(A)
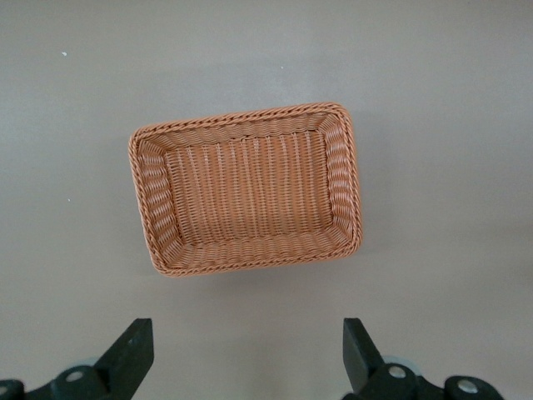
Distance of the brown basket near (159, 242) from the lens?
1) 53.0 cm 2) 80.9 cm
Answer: 1)
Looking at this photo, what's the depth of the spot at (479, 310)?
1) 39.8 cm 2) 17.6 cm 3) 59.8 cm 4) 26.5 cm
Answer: 3)
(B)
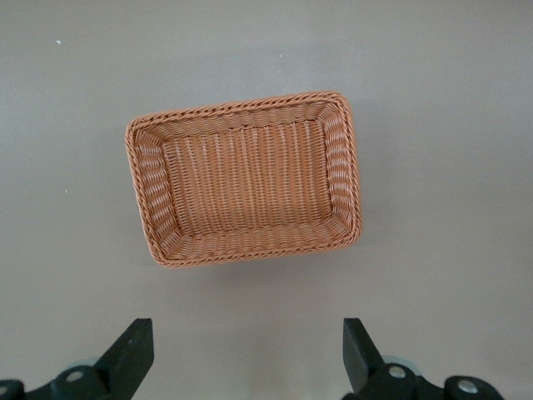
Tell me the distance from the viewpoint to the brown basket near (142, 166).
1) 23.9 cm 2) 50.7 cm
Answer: 2)
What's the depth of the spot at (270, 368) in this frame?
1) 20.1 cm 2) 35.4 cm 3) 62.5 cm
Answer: 3)
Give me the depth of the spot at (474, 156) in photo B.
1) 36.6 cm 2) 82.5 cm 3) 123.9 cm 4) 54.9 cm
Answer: 4)
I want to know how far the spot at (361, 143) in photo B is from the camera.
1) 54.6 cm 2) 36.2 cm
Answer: 1)
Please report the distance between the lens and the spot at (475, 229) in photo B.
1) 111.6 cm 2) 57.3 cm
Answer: 2)
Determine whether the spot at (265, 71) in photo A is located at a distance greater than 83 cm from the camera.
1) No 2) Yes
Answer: 1)
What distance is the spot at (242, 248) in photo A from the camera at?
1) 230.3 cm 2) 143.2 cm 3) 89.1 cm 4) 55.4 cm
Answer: 4)
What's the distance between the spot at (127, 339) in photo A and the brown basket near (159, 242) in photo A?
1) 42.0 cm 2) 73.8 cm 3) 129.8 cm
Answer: 1)
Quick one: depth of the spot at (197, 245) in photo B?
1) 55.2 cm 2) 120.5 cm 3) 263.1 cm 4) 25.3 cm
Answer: 1)
